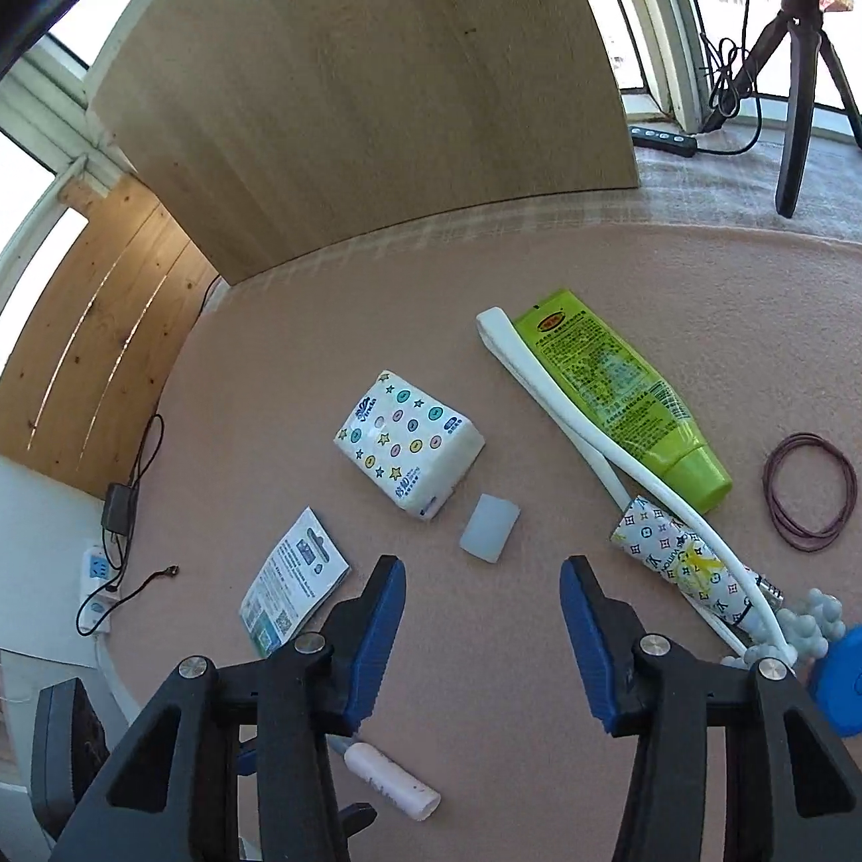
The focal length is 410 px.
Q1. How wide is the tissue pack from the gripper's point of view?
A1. 5.3 centimetres

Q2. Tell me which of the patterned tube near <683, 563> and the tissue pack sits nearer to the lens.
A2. the patterned tube

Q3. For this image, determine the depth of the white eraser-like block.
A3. 18.7 centimetres

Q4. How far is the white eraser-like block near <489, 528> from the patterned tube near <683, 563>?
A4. 8.8 centimetres

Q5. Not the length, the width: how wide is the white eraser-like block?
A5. 2.0 centimetres

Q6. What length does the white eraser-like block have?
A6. 3.0 centimetres

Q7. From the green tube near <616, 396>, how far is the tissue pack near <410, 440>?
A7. 10.2 centimetres

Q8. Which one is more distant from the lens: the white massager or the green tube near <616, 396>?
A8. the green tube

